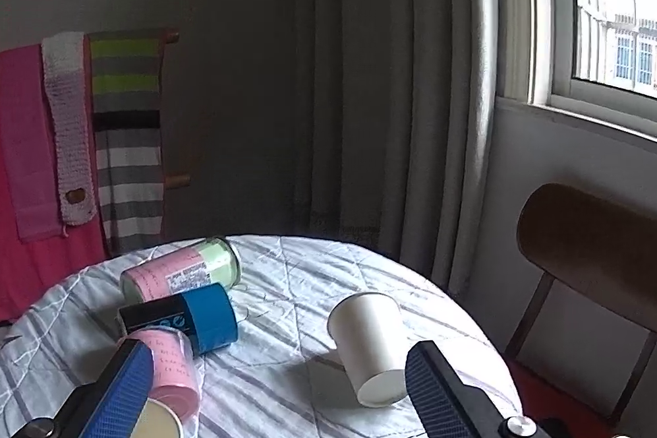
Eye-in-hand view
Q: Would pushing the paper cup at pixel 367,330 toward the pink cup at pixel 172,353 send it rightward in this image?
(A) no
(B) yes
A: A
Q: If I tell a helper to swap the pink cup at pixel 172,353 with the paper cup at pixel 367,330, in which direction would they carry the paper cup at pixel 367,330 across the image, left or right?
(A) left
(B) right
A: A
